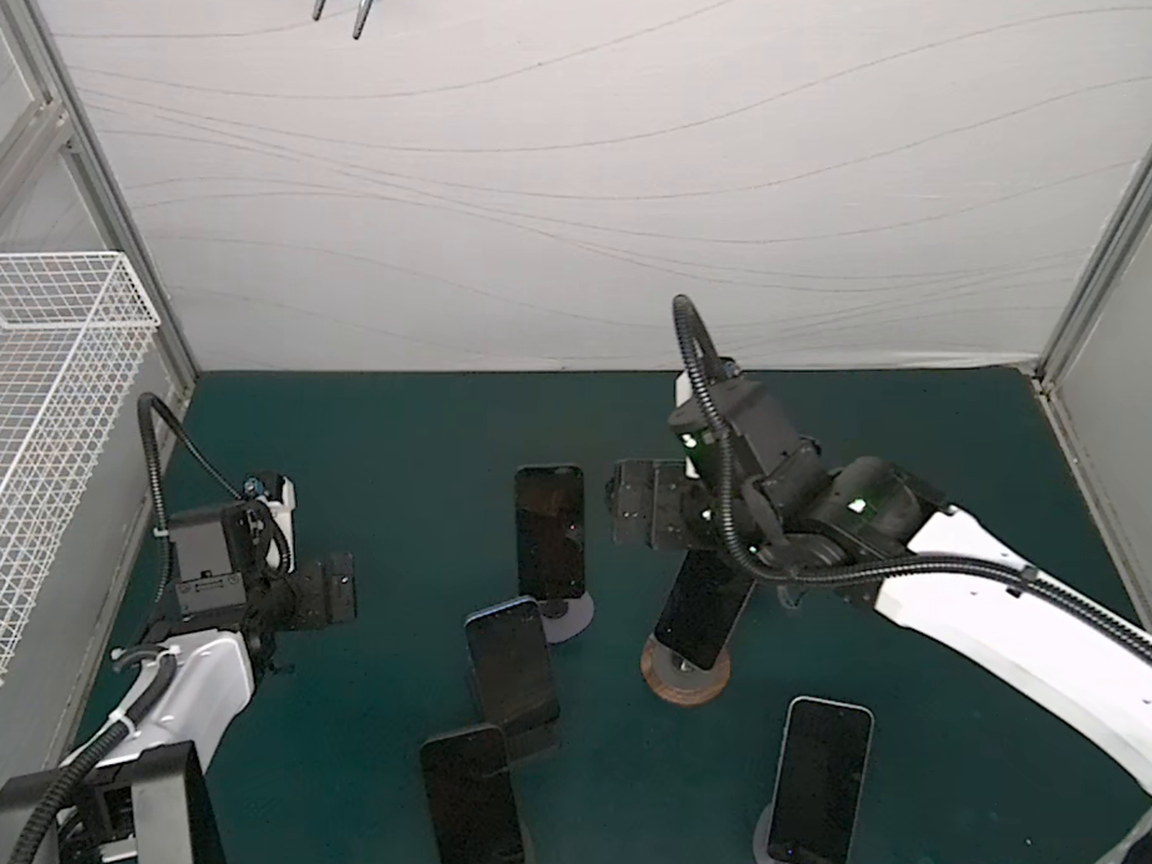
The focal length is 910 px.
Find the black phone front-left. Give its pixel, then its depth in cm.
(467, 778), 75.0 cm
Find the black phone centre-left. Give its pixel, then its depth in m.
(509, 655), 0.822 m
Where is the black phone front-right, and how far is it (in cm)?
(811, 803), 79.2 cm
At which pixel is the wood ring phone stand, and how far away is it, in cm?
(675, 680), 95.0 cm
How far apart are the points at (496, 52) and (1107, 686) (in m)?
0.80
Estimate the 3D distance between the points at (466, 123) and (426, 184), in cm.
9.9
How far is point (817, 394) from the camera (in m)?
1.24
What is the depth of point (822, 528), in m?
0.53
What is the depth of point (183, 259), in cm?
112.4
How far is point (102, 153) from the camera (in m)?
1.01
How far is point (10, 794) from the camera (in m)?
0.45
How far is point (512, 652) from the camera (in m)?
0.82
